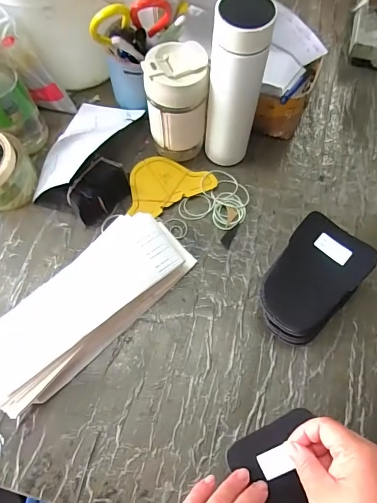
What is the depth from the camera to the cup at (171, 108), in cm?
52.2
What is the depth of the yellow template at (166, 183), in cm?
56.5
